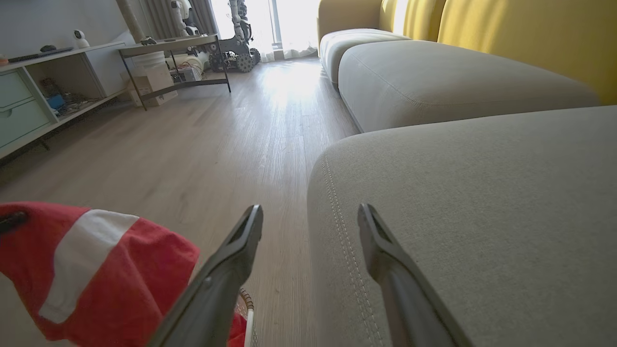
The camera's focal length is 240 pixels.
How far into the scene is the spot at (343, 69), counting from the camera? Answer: 1443 millimeters
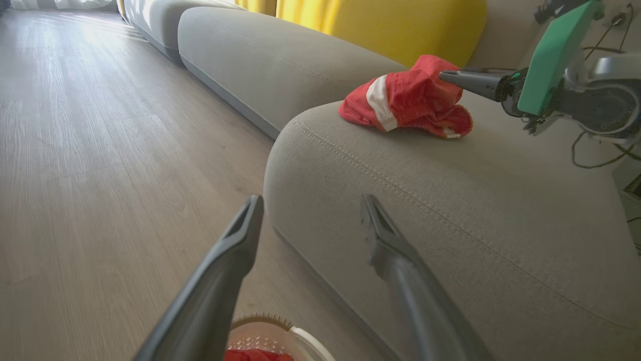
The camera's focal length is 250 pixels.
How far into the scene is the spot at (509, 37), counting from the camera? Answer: 1038 millimeters
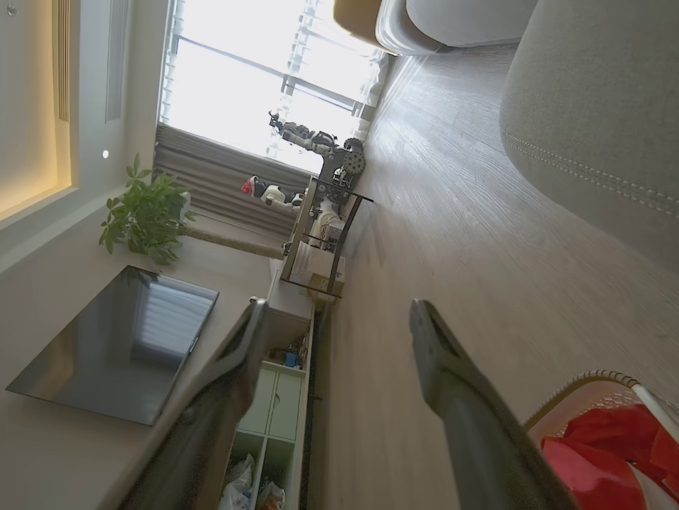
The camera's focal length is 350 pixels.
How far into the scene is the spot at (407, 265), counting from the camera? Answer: 1524 millimeters
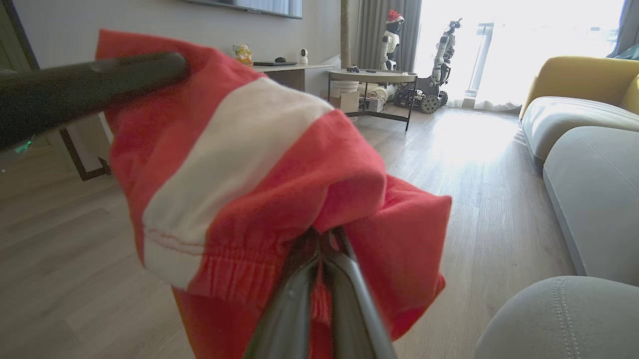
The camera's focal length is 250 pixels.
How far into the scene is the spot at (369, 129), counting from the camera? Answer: 2343 millimeters
